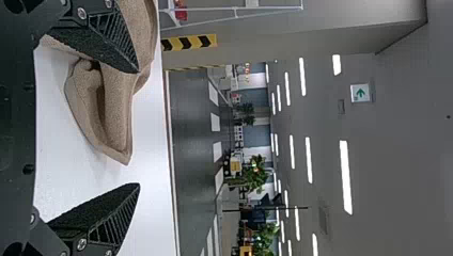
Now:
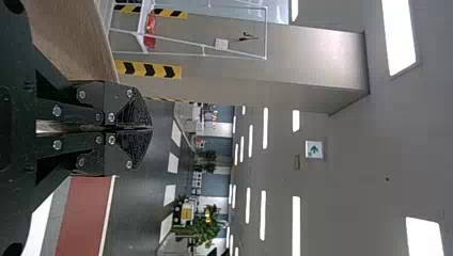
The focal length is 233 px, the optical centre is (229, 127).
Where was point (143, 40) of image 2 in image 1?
[175, 14]
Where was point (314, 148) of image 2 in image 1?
[360, 92]
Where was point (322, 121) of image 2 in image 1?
[367, 60]
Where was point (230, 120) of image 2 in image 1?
[262, 69]
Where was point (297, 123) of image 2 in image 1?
[338, 66]
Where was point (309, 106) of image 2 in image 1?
[352, 47]
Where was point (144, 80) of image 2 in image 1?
[182, 53]
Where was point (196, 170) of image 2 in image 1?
[236, 124]
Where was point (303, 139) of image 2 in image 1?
[348, 84]
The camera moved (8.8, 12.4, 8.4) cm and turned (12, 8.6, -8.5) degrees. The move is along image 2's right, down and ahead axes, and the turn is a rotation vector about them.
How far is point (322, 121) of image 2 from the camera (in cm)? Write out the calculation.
Same point in image 1: (367, 60)
Lens distortion: small
Without the rotation = (367, 60) rotated by (-12, -8.6, 8.5) degrees = (324, 130)
Parallax in y = 130 - 121 = 9 px, too small to triangulate
Depth ≈ 333.6 cm
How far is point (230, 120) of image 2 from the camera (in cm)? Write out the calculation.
Same point in image 1: (262, 69)
Lens distortion: small
Without the rotation = (262, 69) rotated by (-12, -8.6, 8.5) degrees = (231, 122)
Parallax in y = 122 - 120 = 2 px, too small to triangulate
Depth ≈ 1400.4 cm
